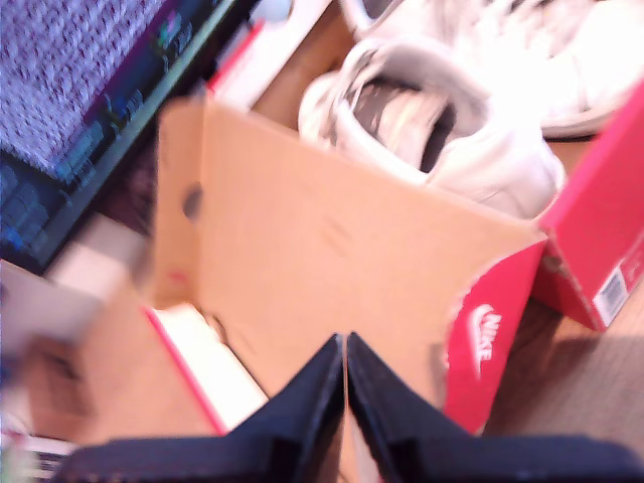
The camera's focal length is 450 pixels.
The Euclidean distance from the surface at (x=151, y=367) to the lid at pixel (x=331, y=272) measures 0.297 metres.
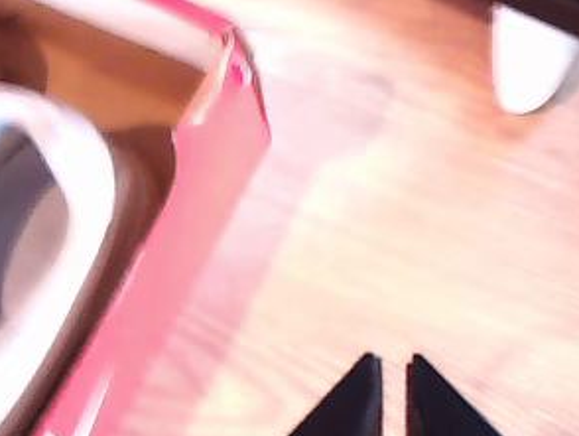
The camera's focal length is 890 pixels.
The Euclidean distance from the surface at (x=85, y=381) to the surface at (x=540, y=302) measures 0.174 metres.
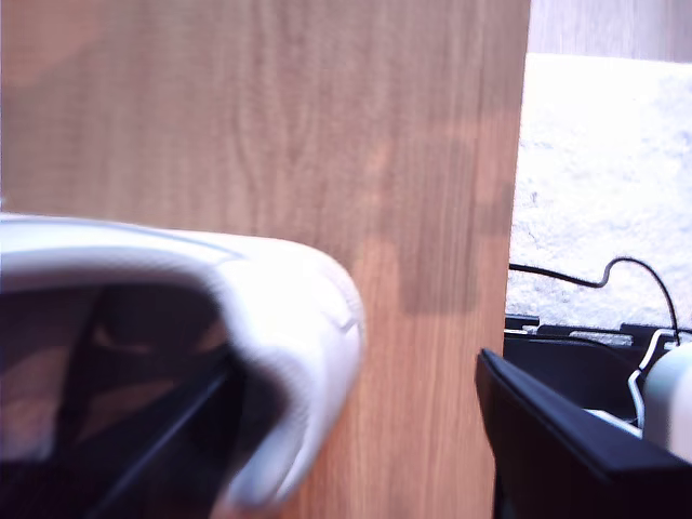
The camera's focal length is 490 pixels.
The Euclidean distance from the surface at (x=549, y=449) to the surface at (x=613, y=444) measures 0.012 metres.
